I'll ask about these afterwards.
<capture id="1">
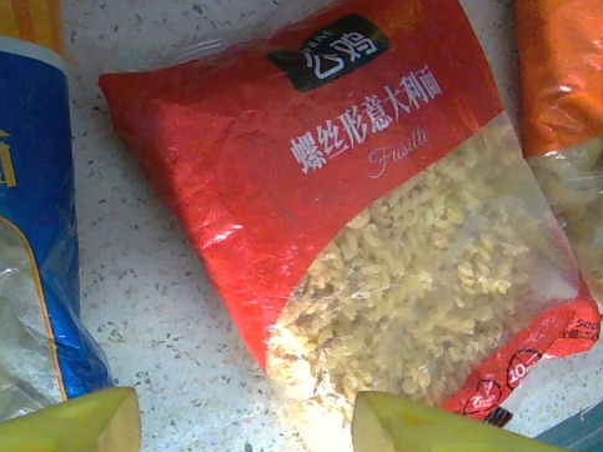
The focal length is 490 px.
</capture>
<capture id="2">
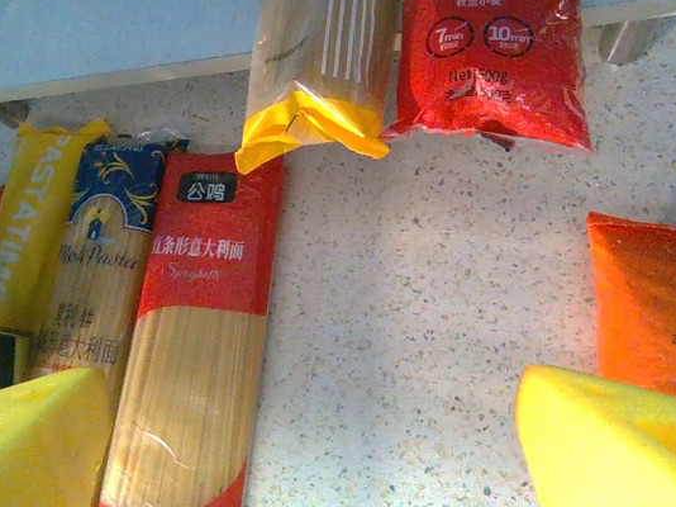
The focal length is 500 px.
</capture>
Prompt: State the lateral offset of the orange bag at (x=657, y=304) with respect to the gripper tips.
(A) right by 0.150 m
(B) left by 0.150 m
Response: (A) right by 0.150 m

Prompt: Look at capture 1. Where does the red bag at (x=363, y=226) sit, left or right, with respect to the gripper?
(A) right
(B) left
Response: (A) right

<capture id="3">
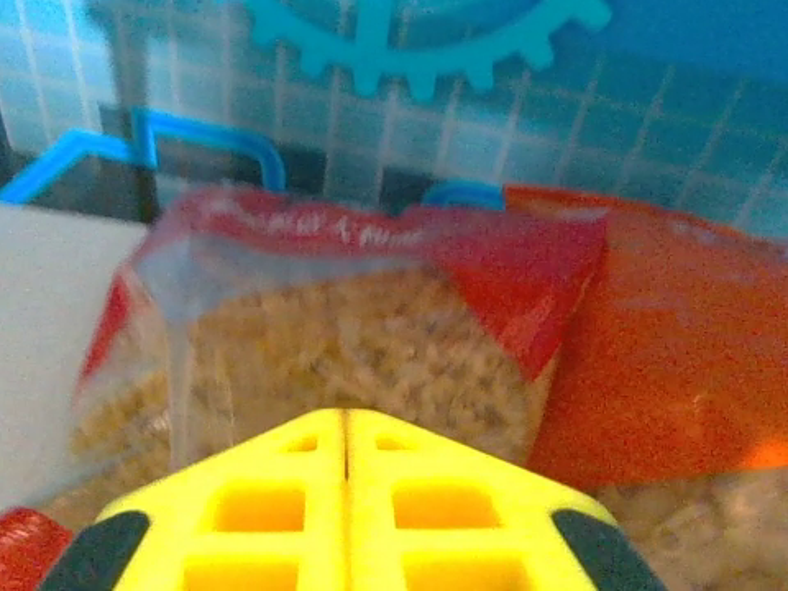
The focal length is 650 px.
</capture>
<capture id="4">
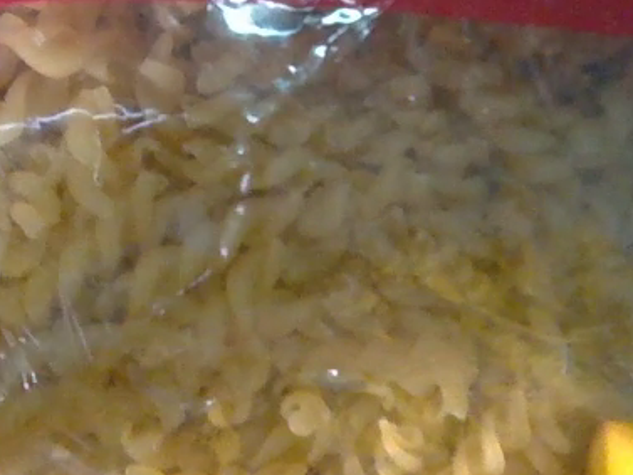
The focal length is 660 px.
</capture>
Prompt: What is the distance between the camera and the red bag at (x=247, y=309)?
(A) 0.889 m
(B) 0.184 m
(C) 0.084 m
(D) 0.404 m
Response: (C) 0.084 m

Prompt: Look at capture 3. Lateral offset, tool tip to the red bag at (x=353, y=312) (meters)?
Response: Right by 0.003 m

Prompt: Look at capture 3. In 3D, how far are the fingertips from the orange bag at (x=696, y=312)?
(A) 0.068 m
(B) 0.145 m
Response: (B) 0.145 m

